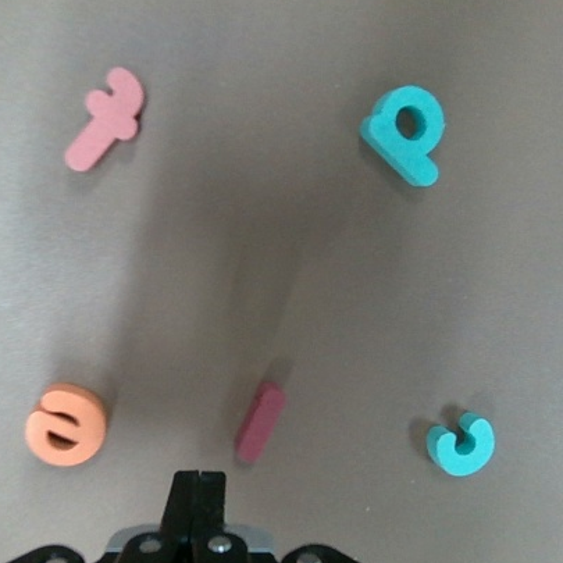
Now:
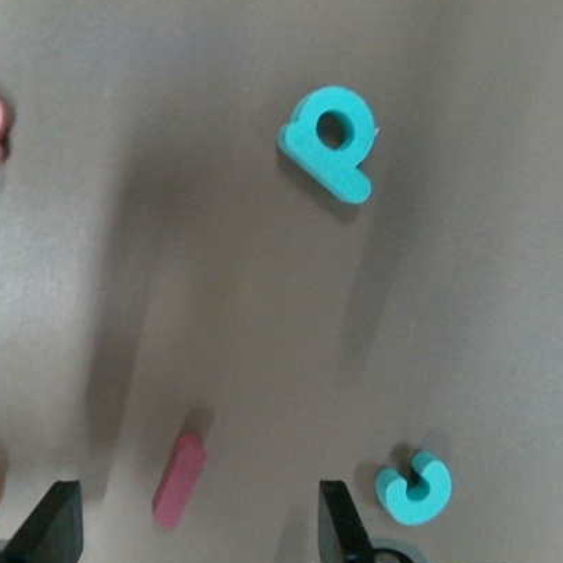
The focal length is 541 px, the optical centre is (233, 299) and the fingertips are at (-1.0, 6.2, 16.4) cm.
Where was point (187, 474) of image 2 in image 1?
[267, 418]
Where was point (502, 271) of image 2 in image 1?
[545, 253]
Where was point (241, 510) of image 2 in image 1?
[309, 454]
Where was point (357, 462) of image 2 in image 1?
[412, 417]
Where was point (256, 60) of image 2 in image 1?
[347, 61]
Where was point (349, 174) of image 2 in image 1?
[420, 161]
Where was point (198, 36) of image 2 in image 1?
[300, 40]
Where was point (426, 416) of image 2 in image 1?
[473, 380]
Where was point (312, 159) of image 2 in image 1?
[389, 146]
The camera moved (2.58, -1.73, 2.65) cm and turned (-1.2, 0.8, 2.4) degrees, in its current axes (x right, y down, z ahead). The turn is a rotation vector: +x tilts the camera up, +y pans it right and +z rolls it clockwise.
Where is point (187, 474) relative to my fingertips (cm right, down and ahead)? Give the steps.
In image 1: (267, 418)
Lens distortion: small
With the camera's turn undone = (267, 418) rotated by (1.2, -0.8, -2.4) degrees = (264, 405)
Parallax in x = 264 - 187 = 77 px
Pixels from centre = 264 - 233 = 31 px
Depth = (focal length × move right - pixels from centre × move ahead) / parallax = (541 × 2.58 - 31 × 2.65) / 77 = (1395.78 - 82.15) / 77 = 1313.63 / 77 = 17.1 cm
Right of the camera = (x - centre x) × depth / focal length = (187 - 233) × 17.1 / 541 = -1.5 cm
Down from the camera = (y - centre y) × depth / focal length = (474 - 299) × 17.1 / 541 = 5.5 cm
Offset = (right, down, depth) - fingertips = (-1.5, 5.5, 17.1) - (-1.0, 6.2, 16.4) = (-0.5, -0.7, 0.7) cm
Between the fingers? maybe
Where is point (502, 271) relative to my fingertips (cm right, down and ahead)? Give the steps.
In image 1: (545, 253)
Lens distortion: small
With the camera's turn undone = (545, 253) rotated by (1.2, -0.8, -2.4) degrees = (533, 229)
Parallax in y = 229 - 271 = -42 px
Pixels from centre = 229 - 299 = -70 px
Depth = (focal length × move down - pixels from centre × move ahead) / parallax = (541 × (-1.73) - (-70) × 2.65) / (-42) = (-935.93 - (-185.5)) / (-42) = -750.43 / (-42) = 17.9 cm
Right of the camera = (x - centre x) × depth / focal length = (502 - 233) × 17.9 / 541 = 8.9 cm
Down from the camera = (y - centre y) × depth / focal length = (271 - 299) × 17.9 / 541 = -0.9 cm
Offset = (right, down, depth) - fingertips = (8.9, -0.9, 17.9) - (-1.0, 6.2, 16.4) = (9.9, -7.1, 1.5) cm
Between the fingers? no
